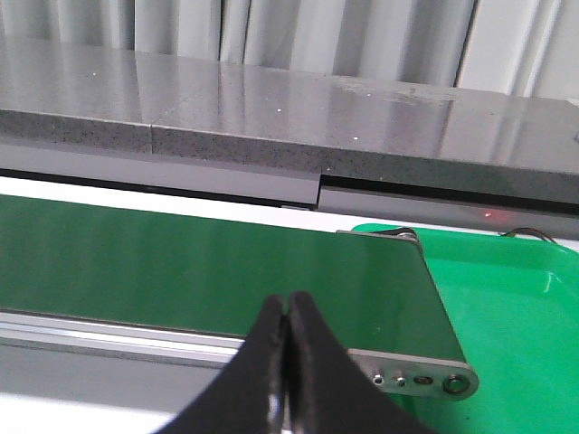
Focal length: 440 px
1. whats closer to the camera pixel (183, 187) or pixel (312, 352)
Pixel (312, 352).
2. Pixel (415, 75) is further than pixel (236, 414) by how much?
106 centimetres.
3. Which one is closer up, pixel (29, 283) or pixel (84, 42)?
Pixel (29, 283).
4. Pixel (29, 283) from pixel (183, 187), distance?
32 centimetres.
